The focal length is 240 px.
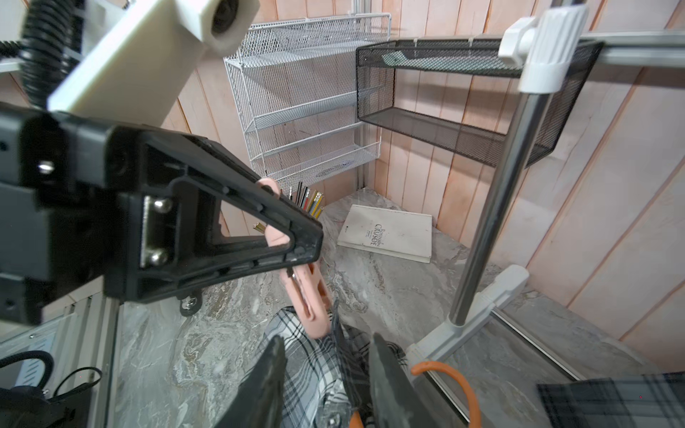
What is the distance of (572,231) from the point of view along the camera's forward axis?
16.31 inches

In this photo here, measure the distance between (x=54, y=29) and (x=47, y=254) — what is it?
3.18 inches

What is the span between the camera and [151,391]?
38.4 cm

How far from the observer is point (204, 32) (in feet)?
0.33

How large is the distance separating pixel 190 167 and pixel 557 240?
0.59m

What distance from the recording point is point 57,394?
376mm

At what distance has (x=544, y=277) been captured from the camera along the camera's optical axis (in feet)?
1.53

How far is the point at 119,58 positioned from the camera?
0.09 metres

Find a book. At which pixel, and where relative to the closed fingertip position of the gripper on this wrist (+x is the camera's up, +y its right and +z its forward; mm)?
(387, 231), offset (3, 149, 515)

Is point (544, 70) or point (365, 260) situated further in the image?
point (365, 260)

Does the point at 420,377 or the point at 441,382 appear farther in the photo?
the point at 441,382

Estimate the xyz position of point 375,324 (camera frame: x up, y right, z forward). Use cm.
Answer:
(-19.3, 8.5, 43.7)

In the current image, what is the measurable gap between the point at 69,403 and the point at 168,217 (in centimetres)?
50.2

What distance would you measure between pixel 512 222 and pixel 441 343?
0.989 feet

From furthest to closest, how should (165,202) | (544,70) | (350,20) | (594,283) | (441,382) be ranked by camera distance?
(350,20) > (594,283) > (441,382) > (544,70) > (165,202)

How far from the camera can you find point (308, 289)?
0.371 feet

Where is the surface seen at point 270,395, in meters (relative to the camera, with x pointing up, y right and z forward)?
(-0.052, -0.017, 0.072)

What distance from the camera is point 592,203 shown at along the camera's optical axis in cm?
38.1
